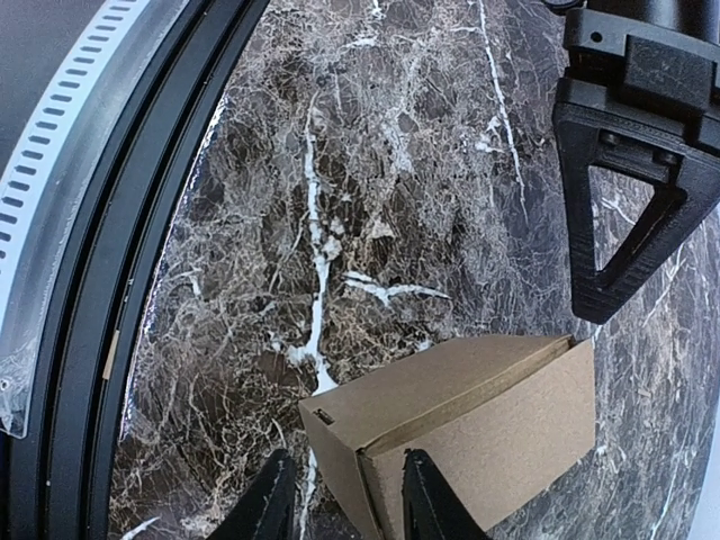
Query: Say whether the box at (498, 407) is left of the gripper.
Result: No
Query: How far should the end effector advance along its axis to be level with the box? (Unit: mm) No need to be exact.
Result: Looks like 28 mm.
